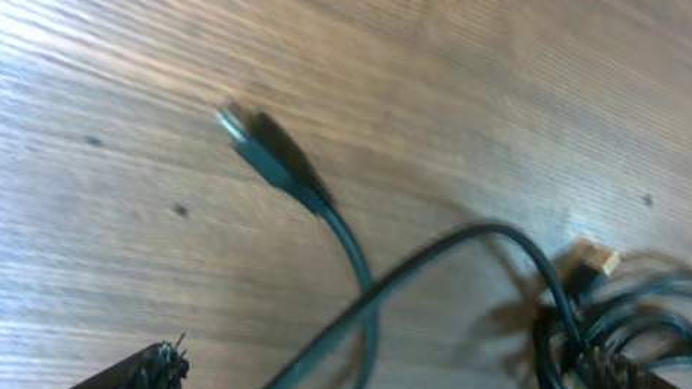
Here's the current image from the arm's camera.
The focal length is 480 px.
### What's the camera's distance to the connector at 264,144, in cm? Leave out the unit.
17.5

